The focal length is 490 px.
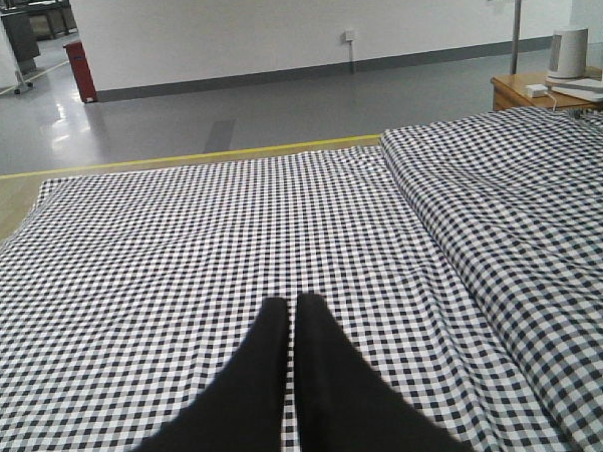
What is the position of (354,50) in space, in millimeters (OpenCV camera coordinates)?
(469, -1555, 4373)

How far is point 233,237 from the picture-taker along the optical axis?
1.08 metres

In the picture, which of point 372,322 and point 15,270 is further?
point 15,270

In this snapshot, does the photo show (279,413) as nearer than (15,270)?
Yes

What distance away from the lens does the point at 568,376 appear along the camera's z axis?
0.59 metres

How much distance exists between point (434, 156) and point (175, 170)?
757mm

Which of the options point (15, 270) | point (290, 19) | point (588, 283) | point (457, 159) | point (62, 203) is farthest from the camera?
point (290, 19)

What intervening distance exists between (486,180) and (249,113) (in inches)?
111.52

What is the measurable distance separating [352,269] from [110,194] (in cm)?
78.7

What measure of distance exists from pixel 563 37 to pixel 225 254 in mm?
1474

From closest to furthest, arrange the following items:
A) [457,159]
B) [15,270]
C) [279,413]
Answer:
[279,413] → [15,270] → [457,159]

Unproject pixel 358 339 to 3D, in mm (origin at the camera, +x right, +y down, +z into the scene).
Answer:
(86, 171, 762)

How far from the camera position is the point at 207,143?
3.18m

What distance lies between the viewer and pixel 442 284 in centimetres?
85.7

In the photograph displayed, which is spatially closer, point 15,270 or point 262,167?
point 15,270

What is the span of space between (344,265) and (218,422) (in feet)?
2.87

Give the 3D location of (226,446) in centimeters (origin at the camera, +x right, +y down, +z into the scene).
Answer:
(-1.0, 3.1, 7.1)

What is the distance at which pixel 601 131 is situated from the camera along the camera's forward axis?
3.781ft

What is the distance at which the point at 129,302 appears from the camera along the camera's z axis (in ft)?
3.01

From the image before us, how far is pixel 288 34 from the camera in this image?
4291mm

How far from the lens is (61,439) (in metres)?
0.67

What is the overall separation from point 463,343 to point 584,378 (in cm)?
18.2

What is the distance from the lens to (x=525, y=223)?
86.1 centimetres
